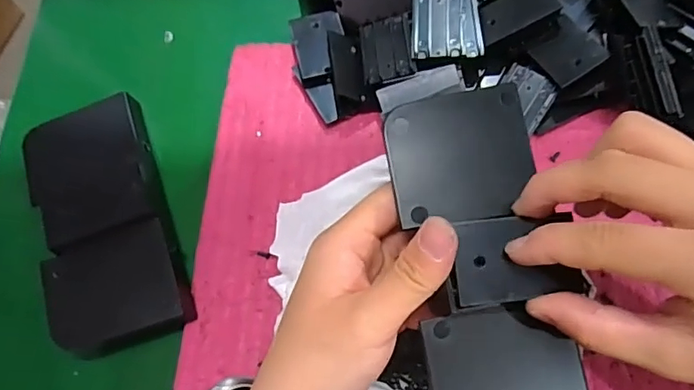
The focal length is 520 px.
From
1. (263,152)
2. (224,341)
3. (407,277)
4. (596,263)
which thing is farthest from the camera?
(263,152)

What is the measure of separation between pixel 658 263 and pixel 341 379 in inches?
4.91

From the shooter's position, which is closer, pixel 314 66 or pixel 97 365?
pixel 97 365

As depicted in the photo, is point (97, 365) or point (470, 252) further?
point (97, 365)

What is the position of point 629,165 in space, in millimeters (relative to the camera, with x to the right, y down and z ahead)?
(104, -11, 182)

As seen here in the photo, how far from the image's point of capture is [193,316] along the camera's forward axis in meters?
0.316

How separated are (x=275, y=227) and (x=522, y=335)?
6.57 inches

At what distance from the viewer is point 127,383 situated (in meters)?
0.312

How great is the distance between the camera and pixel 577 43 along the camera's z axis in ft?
1.065

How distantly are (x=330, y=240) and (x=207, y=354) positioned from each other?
128mm

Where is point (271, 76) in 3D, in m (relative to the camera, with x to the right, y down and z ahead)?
(-0.053, -0.084, 0.378)

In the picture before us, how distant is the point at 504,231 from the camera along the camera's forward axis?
220 millimetres

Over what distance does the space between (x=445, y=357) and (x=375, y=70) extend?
0.663 ft

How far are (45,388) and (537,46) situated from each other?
37.2cm

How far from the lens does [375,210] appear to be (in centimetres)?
23.3

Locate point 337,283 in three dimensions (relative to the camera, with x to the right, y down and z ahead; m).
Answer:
(-0.004, 0.037, 0.218)

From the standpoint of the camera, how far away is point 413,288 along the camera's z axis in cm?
21.0

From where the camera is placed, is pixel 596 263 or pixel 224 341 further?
pixel 224 341

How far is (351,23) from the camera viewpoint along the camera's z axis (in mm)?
378

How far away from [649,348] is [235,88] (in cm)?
30.3

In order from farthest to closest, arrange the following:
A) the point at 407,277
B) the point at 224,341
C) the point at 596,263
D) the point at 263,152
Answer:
1. the point at 263,152
2. the point at 224,341
3. the point at 407,277
4. the point at 596,263

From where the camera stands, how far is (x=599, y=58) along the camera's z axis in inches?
12.21

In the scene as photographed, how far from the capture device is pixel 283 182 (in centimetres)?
34.2
